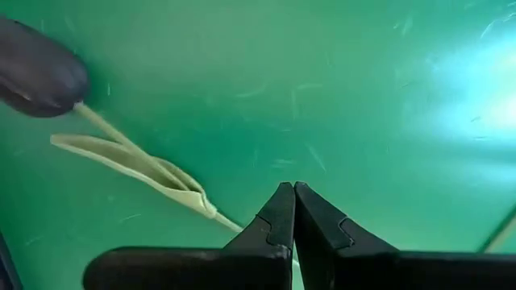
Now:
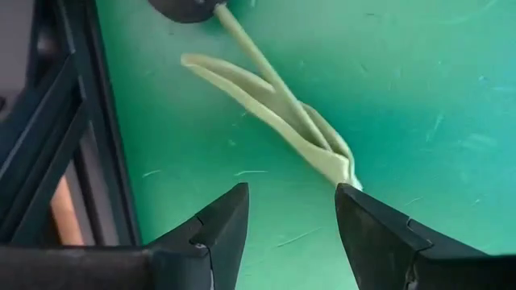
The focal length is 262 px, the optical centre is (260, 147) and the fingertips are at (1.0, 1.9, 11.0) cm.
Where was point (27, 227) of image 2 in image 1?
out of view
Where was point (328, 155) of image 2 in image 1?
[187, 194]
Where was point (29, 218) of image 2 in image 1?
out of view
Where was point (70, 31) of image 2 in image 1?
out of view
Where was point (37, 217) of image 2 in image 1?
out of view
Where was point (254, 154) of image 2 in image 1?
[131, 202]
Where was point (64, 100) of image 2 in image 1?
out of view
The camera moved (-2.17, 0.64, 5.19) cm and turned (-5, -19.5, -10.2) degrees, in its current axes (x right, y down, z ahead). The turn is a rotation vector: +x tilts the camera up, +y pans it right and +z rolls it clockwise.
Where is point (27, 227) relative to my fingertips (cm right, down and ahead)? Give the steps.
Match in image 1: out of view, so can't triangulate
Depth by eye ≈ 9.1 cm
Right of the camera = (x − centre x) × depth / focal length = (27 − 260) × 9.1 / 262 = -8.1 cm
Down from the camera = (y − centre y) × depth / focal length = (227 − 147) × 9.1 / 262 = 2.8 cm
From the fingertips = (right, down, depth) − fingertips = (-8.1, 2.8, 9.1) − (1.0, 1.9, 11.0) = (-9.1, 0.9, -1.9) cm
Between the fingers? no
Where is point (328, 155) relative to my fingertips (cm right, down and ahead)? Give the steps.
Match in image 1: (187, 194)
Lens distortion: small
Without the rotation = (187, 194) rotated by (5, 19.5, 10.2) degrees = (273, 164)
Parallax in x = 273 − 328 = -55 px
Pixels from centre = 273 − 260 = 13 px
Depth = (focal length × move right − pixels from centre × move ahead) / parallax = (262 × (-2.17) − 13 × 5.19) / (-55) = (-568.54 − 67.47) / (-55) = -636.01 / (-55) = 11.6 cm
Right of the camera = (x − centre x) × depth / focal length = (328 − 260) × 11.6 / 262 = 3.0 cm
Down from the camera = (y − centre y) × depth / focal length = (155 − 147) × 11.6 / 262 = 0.4 cm
From the fingertips = (right, down, depth) − fingertips = (3.0, 0.4, 11.6) − (1.0, 1.9, 11.0) = (2.0, -1.5, 0.6) cm
Between the fingers? maybe
